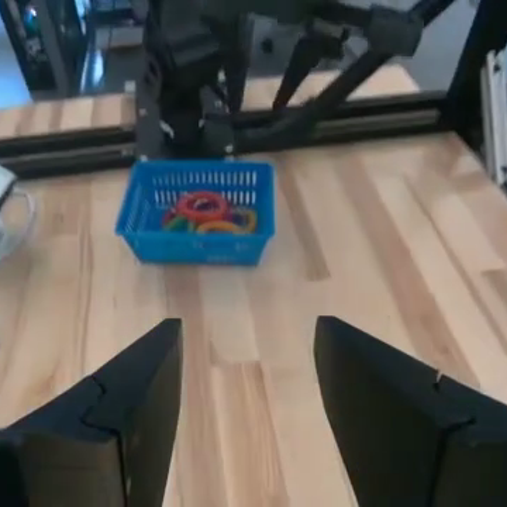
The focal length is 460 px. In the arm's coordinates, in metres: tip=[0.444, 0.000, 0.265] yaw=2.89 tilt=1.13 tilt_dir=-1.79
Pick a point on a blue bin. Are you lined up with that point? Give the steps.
Blue bin: pixel (168, 178)
Where the gripper would land if lowered vertically: below the picture
Error right in the picture ≈ -0.079 m
Error up in the picture ≈ 0.363 m
Picture right, in the arm's axes = (cos(yaw), sin(yaw)) = (cos(2.89), sin(2.89)) = (-0.969, 0.249)
Picture up, in the arm's axes = (-sin(yaw), cos(yaw)) = (-0.249, -0.969)
Move = error right · picture right + error up · picture up = -0.079 · (-0.969, 0.249) + 0.363 · (-0.249, -0.969) = (-0.014, -0.371) m
Target = tip + move = (0.444, 0.000) + (-0.014, -0.371) = (0.430, -0.371) m
Distance to move = √((-0.014)² + (-0.371)²) = 0.371 m
Lined up (within 0.02 m)? 0.371 ≥ 0.02, so no
